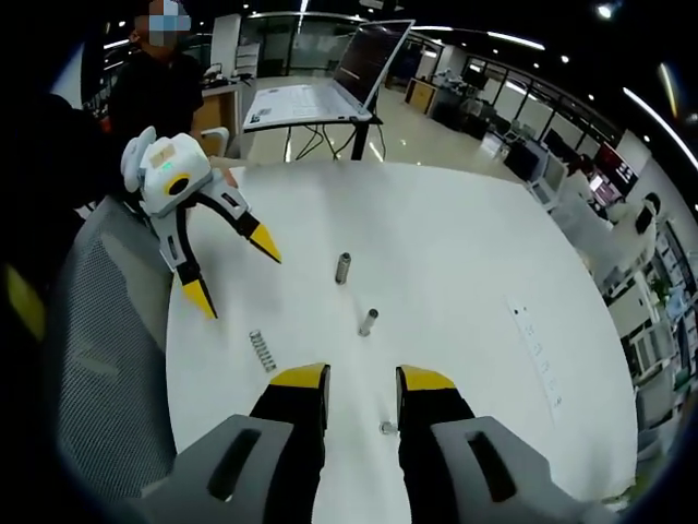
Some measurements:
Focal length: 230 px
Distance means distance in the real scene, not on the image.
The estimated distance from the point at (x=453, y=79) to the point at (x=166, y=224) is 5367 millimeters.
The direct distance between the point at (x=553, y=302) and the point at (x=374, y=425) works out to 497 millimeters.
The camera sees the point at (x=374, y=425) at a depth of 224 millimeters.
